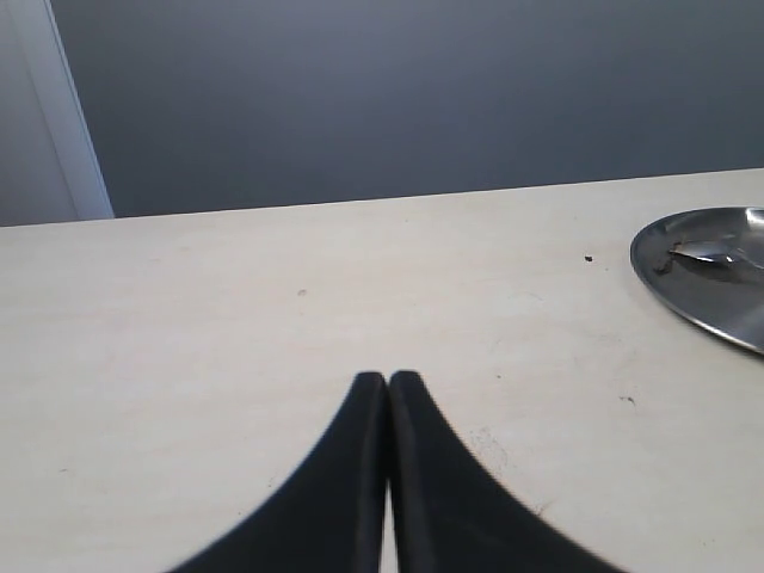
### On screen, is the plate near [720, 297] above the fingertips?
Yes.

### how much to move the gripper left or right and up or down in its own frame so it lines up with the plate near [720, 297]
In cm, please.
Right 23.5cm; down 9.7cm.

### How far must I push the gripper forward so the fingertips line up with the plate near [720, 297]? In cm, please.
About 27.6cm.

